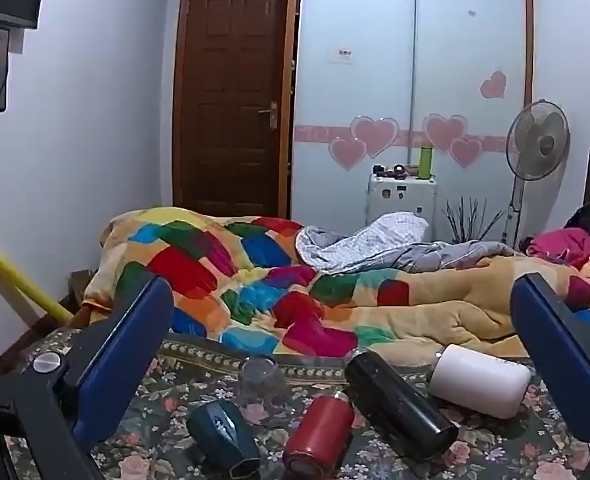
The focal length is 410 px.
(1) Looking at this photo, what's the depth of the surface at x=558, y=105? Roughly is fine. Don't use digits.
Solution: one hundred eighty-one centimetres
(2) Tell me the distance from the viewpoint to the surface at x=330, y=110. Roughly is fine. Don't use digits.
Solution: two hundred twenty-four centimetres
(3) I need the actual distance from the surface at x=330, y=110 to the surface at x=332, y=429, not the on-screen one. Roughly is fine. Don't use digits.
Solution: two hundred five centimetres
